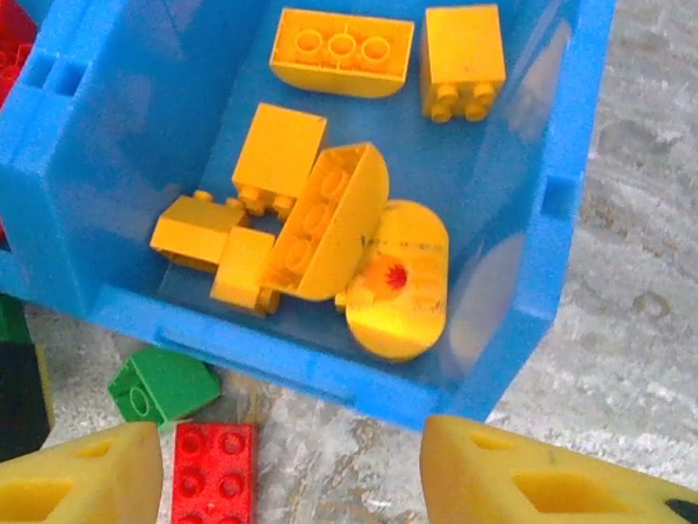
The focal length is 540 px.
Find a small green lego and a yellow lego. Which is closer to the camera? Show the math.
Small green lego: pixel (160, 385), depth: about 21.7 cm
Yellow lego: pixel (337, 54), depth: about 24.7 cm
Depths: 21.7 < 24.7
Closer to the camera: small green lego
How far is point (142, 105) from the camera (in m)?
0.195
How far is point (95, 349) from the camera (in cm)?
25.2
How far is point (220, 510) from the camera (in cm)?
21.0
